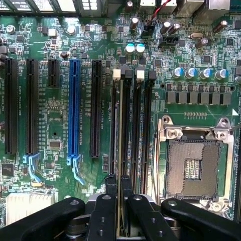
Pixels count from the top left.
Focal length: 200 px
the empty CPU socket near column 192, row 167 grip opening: 47mm
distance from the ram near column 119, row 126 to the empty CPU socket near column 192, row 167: 82mm
